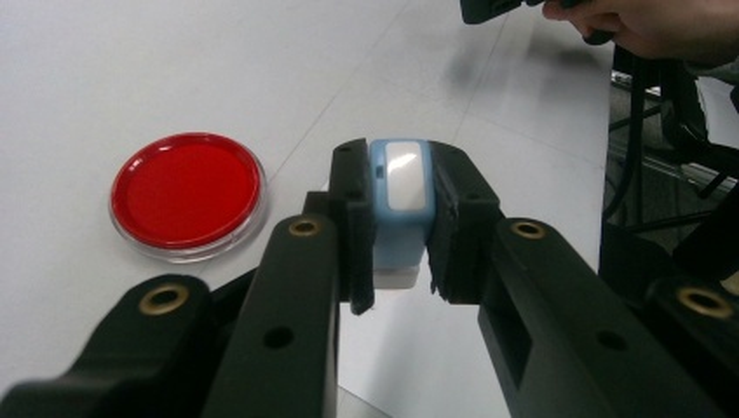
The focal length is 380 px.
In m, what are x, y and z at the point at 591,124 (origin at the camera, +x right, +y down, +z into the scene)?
(0.175, -0.067, 0.296)

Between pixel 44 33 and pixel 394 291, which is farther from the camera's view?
pixel 44 33

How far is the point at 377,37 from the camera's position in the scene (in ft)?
1.07

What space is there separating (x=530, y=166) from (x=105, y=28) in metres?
0.33

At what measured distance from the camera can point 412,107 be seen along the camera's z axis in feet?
0.92

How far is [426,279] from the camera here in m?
0.21

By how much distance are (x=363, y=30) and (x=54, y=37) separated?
0.757 feet

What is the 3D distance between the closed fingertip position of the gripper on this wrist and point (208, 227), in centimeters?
12.2

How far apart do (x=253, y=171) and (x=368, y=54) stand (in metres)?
0.16

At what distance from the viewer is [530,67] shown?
0.33 metres

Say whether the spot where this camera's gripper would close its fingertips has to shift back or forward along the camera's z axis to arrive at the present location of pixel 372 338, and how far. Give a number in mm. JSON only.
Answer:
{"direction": "forward", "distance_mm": 77}

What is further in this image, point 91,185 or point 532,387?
point 91,185

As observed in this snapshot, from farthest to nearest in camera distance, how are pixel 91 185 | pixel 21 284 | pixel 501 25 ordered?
pixel 501 25
pixel 91 185
pixel 21 284

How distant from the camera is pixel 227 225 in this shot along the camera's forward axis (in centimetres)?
19.3

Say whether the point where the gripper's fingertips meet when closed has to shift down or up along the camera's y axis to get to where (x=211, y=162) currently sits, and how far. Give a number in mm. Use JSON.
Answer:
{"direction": "up", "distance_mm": 22}

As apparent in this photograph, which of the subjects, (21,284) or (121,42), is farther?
(121,42)

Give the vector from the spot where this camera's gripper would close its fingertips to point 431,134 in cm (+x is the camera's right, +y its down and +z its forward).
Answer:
(3.9, -4.8, 15.9)

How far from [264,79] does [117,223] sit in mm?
146

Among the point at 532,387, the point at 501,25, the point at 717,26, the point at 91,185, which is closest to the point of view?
the point at 532,387

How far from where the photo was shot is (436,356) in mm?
184

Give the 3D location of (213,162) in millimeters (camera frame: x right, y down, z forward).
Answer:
(-89, -26, 215)

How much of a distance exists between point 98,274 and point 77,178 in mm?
65

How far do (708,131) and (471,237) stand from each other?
938 mm

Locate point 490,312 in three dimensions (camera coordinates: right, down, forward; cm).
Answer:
(2.7, 2.3, 8.4)

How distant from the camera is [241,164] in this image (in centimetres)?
21.6

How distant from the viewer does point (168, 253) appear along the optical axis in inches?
7.29

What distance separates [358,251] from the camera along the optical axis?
0.287ft
